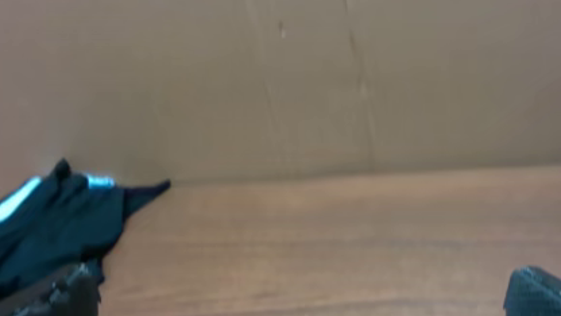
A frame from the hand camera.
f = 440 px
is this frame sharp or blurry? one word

Blurry

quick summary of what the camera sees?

A wood-grain surface with a plain brown panel behind it, a dark cloth-like item with light patches at the left, and dark gripper tips at the lower corners.

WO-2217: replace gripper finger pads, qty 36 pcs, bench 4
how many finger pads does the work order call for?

The work order calls for 36 pcs.

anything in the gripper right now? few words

nothing visible between the fingers

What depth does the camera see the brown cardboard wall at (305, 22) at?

625 mm

